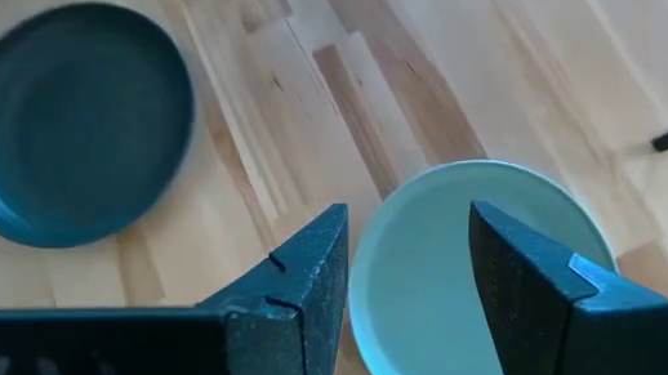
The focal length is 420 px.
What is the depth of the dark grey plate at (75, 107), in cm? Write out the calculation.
Real size ≈ 19.8 cm
Edge pixels: (72, 5), (72, 245)
Size in pixels = 245 - 5 = 240 px
Depth = focal length · real size / size in pixels = 420 · 19.8 / 240 = 34.6 cm
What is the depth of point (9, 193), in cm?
32.8
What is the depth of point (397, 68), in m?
0.343
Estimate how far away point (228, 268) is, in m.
0.321
